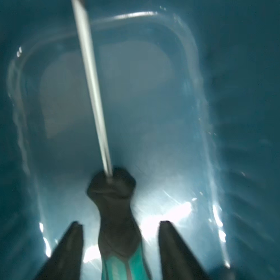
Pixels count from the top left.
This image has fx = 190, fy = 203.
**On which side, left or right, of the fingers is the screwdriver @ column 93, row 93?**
Should be left.

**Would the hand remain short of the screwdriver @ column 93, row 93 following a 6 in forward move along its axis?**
No.

